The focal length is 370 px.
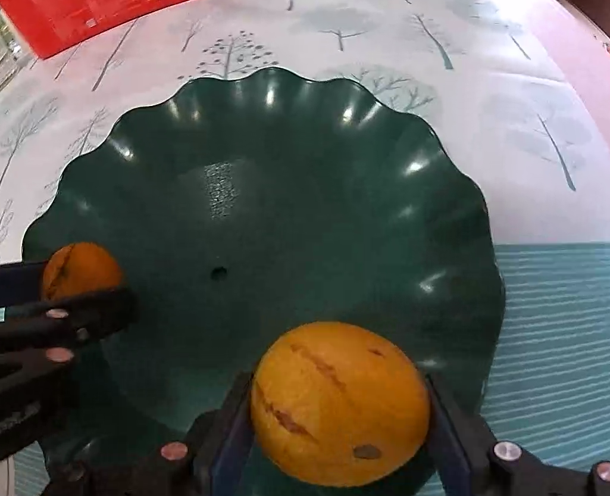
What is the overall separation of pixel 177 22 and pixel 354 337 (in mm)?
366

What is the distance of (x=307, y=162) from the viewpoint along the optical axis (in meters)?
0.18

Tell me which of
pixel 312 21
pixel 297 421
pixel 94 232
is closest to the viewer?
pixel 297 421

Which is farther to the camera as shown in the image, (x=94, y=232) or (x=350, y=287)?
(x=94, y=232)

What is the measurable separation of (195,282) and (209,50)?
214 mm

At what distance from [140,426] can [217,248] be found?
8.9 cm

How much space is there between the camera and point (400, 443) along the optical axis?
3.39 inches

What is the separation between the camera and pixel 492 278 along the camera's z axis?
0.12 meters

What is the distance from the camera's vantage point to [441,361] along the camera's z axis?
0.12 metres

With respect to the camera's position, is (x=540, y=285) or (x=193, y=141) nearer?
(x=540, y=285)

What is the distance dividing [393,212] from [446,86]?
0.405ft

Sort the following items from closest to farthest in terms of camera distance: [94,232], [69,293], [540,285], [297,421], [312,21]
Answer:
1. [297,421]
2. [69,293]
3. [540,285]
4. [94,232]
5. [312,21]

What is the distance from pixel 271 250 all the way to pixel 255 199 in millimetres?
30

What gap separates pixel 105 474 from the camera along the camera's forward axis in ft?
0.21

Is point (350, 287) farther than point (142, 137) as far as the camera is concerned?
No

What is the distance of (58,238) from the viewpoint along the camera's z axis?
0.17 metres

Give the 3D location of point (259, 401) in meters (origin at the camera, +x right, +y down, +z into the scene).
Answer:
(-0.013, 0.042, 0.094)

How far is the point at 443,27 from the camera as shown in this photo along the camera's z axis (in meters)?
0.26

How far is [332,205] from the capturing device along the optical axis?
0.553 feet

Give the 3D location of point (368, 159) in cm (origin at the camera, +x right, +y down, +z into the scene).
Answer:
(3.0, -4.4, 17.4)

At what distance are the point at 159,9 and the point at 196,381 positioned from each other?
41.4cm

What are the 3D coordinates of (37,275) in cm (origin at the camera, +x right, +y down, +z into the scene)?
(-12.2, 0.9, 13.2)

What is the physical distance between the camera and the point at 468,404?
0.10 m
